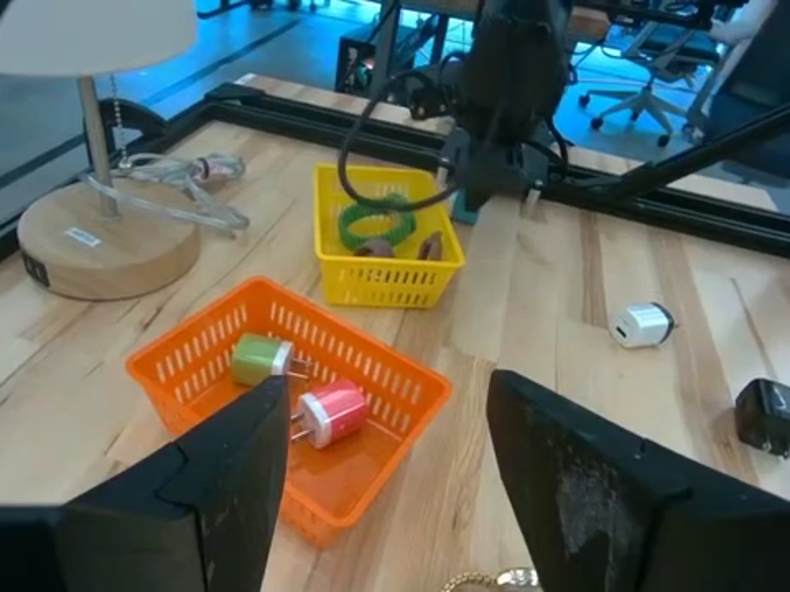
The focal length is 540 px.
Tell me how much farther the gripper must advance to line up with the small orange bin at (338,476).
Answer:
~0.165 m.
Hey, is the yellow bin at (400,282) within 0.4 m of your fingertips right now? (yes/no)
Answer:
Yes.
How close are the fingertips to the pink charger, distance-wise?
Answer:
~0.213 m.
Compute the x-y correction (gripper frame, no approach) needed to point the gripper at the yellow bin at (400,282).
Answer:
0.030 m right, 0.074 m down.
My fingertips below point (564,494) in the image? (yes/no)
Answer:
No.
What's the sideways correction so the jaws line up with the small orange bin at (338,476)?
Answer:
0.016 m left.
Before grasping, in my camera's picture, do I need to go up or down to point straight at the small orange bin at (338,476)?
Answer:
Down.
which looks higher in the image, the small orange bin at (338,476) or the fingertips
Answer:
The fingertips.
